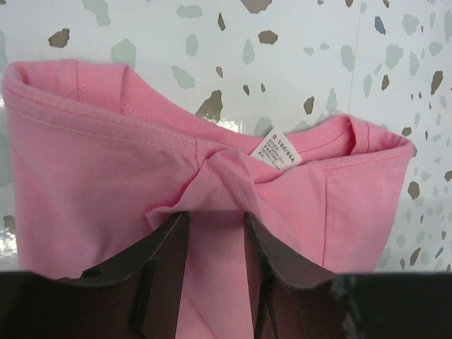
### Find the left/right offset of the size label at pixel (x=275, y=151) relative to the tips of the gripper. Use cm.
4 cm to the right

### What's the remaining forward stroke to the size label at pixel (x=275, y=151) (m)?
approx. 0.04 m

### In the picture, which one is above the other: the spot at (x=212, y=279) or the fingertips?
the fingertips

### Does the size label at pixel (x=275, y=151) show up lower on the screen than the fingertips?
no

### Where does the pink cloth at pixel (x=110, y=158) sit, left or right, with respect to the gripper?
left

